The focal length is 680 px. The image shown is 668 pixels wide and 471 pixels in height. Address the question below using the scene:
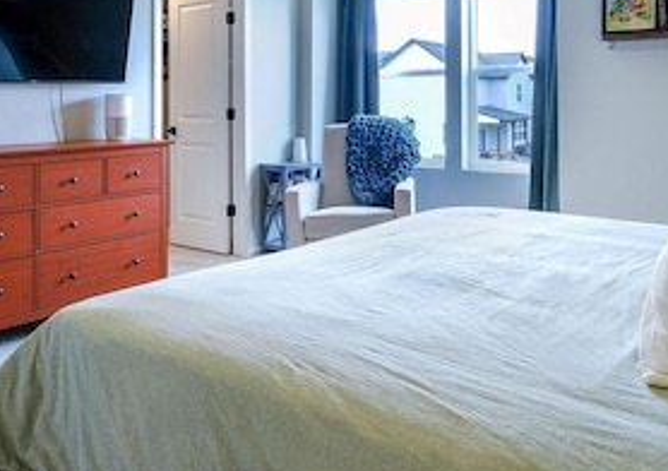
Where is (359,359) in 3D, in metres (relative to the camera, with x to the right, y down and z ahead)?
(0.05, 0.21, 1.26)

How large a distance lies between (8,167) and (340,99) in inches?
112

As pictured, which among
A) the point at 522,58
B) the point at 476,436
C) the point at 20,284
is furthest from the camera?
the point at 522,58

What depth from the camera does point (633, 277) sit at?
1.76 metres

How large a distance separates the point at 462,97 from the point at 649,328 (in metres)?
4.00

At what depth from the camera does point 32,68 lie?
12.5 feet

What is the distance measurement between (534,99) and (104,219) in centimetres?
286

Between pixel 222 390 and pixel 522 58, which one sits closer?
pixel 222 390

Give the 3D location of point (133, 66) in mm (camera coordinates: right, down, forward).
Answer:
(-1291, -1119, 4371)

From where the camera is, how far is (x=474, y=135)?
5.05 m

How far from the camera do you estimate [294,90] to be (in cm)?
551

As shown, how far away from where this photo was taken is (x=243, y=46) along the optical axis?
16.6ft

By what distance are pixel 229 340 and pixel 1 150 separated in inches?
102

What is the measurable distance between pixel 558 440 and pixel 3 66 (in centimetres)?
363

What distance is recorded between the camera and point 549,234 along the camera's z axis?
2.30 meters

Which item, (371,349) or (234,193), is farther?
(234,193)

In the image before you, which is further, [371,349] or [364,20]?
[364,20]

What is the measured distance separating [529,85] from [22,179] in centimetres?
330

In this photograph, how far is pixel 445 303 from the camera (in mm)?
1603

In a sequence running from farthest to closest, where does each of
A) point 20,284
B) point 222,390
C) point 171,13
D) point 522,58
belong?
point 171,13 → point 522,58 → point 20,284 → point 222,390

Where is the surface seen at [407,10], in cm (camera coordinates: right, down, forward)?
(61, -184, 526)

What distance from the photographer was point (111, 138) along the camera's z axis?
4100mm

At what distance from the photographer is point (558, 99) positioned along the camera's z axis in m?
4.11
